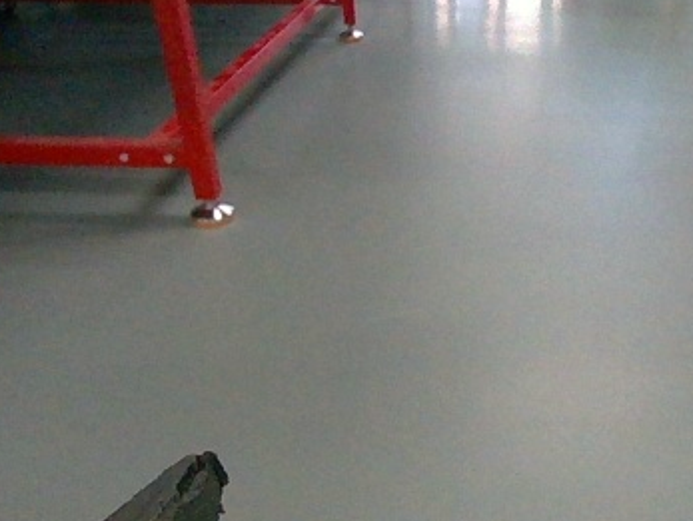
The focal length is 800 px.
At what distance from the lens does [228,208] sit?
153.1 centimetres

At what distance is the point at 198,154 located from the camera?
1.460 m

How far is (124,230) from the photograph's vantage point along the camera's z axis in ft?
4.951

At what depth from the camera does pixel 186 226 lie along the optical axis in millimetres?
1510

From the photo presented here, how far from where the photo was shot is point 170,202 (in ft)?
5.274

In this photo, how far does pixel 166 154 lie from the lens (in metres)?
1.466

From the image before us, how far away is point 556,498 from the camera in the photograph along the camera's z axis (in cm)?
84.2
